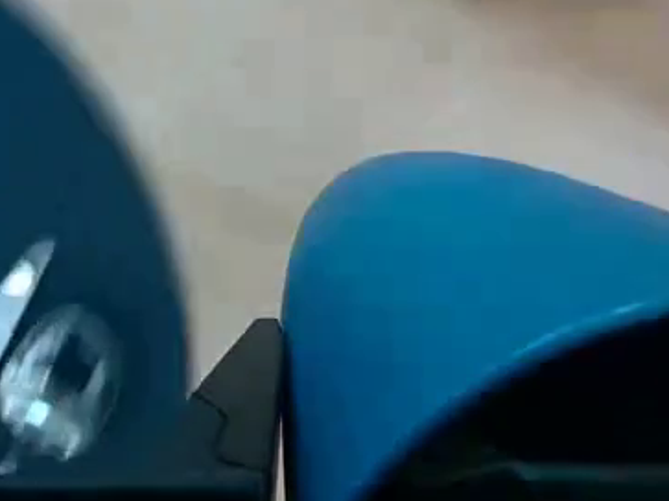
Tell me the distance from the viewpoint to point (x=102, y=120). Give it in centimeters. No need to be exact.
21 centimeters
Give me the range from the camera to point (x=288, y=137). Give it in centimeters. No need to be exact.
22 centimeters
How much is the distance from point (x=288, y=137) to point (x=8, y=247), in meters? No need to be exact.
0.11 meters
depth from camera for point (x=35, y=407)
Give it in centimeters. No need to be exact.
21 centimeters
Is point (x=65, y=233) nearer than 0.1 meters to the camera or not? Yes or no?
No
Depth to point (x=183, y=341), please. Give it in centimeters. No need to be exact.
22 centimeters
